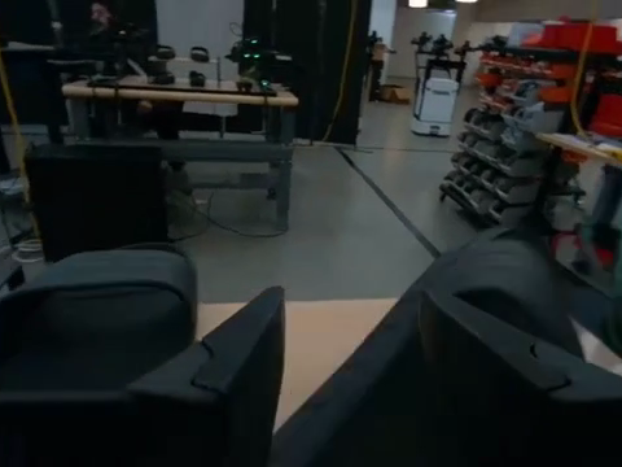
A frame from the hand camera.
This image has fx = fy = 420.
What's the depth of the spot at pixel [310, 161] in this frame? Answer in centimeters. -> About 401.4 cm.
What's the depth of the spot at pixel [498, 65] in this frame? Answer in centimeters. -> About 285.8 cm.
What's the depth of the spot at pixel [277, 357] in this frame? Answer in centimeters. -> About 9.3 cm.
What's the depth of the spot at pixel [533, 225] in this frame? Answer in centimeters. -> About 273.1 cm.
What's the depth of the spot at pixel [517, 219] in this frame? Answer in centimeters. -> About 274.9 cm.
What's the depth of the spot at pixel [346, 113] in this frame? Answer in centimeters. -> About 441.1 cm.
